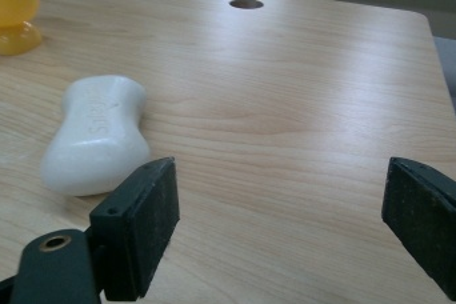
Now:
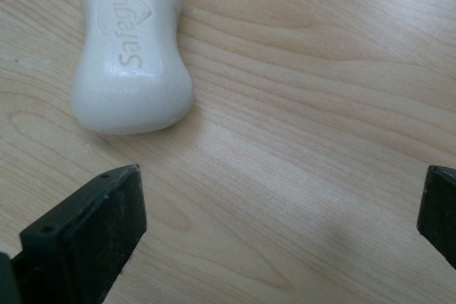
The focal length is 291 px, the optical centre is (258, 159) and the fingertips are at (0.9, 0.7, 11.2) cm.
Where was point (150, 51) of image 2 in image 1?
[115, 124]
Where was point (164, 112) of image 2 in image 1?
[125, 166]
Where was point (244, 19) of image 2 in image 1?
[194, 116]
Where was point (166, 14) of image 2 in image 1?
[130, 106]
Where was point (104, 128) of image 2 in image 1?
[68, 186]
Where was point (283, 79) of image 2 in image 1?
[228, 149]
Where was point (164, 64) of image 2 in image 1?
[126, 131]
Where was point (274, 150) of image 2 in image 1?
[224, 198]
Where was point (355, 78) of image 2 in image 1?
[286, 143]
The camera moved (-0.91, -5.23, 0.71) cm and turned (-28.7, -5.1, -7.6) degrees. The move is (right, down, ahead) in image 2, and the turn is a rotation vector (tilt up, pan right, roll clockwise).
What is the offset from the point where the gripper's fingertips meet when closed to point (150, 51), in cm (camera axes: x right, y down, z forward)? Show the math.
Match in image 1: (115, 124)
Lens distortion: small
Without the rotation = (115, 124) rotated by (28.7, 5.1, 7.6) degrees = (135, -66)
Shift in y = -66 − 51 = -117 px
Pixels from centre = -66 − 159 = -225 px
Depth = (focal length × move down − pixels from centre × move ahead) ÷ shift = (291 × (-5.23) − (-225) × 0.71) ÷ (-117) = (-1521.93 − (-159.75)) ÷ (-117) = -1362.18 ÷ (-117) = 11.6 cm
Right of the camera = (x − centre x) × depth ÷ focal length = (150 − 258) × 11.6 ÷ 291 = -4.3 cm
Down from the camera = (y − centre y) × depth ÷ focal length = (51 − 159) × 11.6 ÷ 291 = -4.3 cm
From the fingertips = (right, down, depth) − fingertips = (-4.3, -4.3, 11.6) − (0.9, 0.7, 11.2) = (-5.2, -5.0, 0.4) cm
If I closed now, would that point be between the fingertips? no
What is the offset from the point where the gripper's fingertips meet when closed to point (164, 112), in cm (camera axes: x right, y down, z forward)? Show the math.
Match in image 1: (125, 166)
Lens distortion: small
Without the rotation = (125, 166) rotated by (28.7, 5.1, 7.6) degrees = (150, -7)
Shift in y = -7 − 112 = -119 px
Pixels from centre = -7 − 159 = -166 px
Depth = (focal length × move down − pixels from centre × move ahead) ÷ shift = (291 × (-5.23) − (-166) × 0.71) ÷ (-119) = (-1521.93 − (-117.86)) ÷ (-119) = -1404.07 ÷ (-119) = 11.8 cm
Right of the camera = (x − centre x) × depth ÷ focal length = (164 − 258) × 11.8 ÷ 291 = -3.8 cm
Down from the camera = (y − centre y) × depth ÷ focal length = (112 − 159) × 11.8 ÷ 291 = -1.9 cm
From the fingertips = (right, down, depth) − fingertips = (-3.8, -1.9, 11.8) − (0.9, 0.7, 11.2) = (-4.7, -2.6, 0.6) cm
If I closed now, would that point be between the fingertips? no
